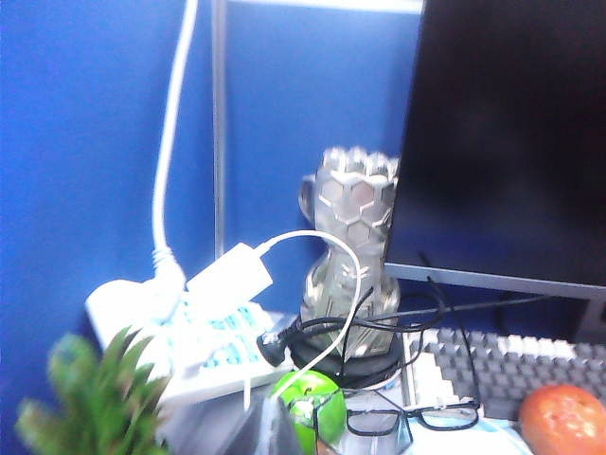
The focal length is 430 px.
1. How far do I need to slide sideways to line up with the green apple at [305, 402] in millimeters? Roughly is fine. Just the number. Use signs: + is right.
+2
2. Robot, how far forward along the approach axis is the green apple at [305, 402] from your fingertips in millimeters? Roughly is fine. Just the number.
210
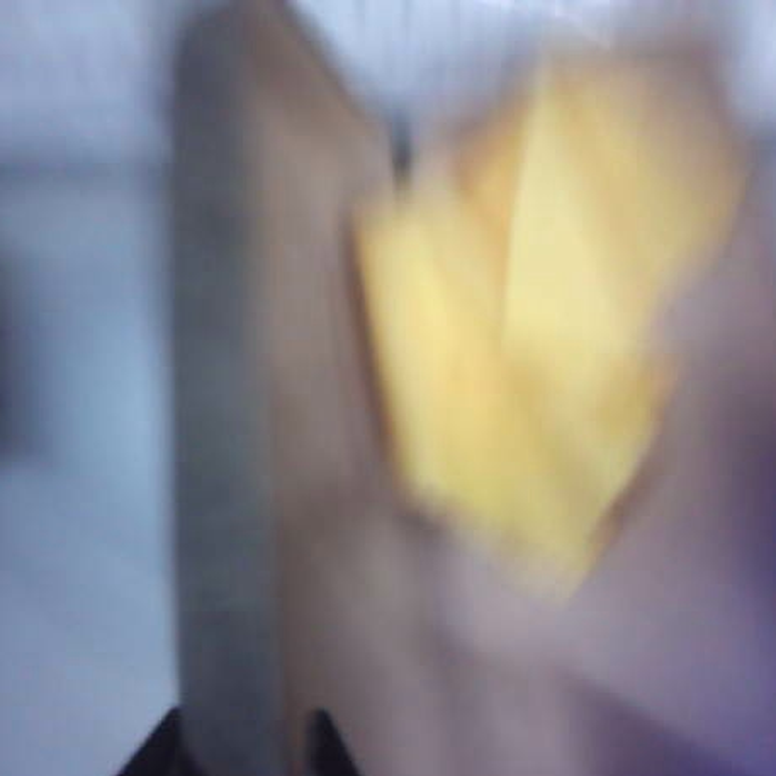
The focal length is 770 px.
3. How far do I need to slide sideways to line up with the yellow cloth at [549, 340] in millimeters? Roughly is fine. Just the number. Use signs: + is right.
+54
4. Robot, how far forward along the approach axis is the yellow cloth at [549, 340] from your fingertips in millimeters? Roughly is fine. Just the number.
81
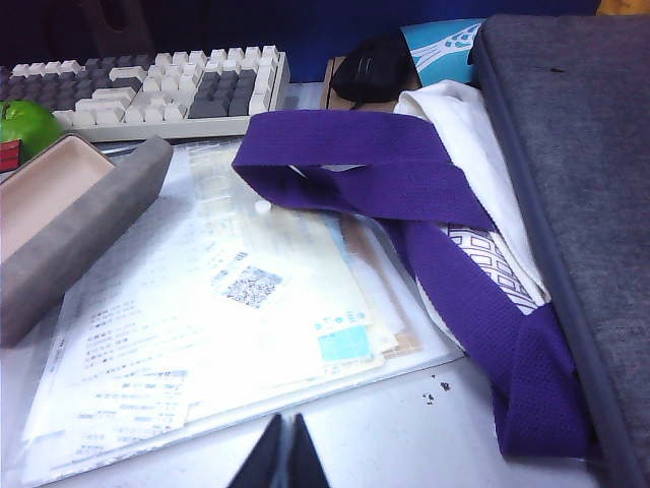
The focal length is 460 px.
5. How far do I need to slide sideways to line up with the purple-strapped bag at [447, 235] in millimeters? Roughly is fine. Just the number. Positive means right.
+68
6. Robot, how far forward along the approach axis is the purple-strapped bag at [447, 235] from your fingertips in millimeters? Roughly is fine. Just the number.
151
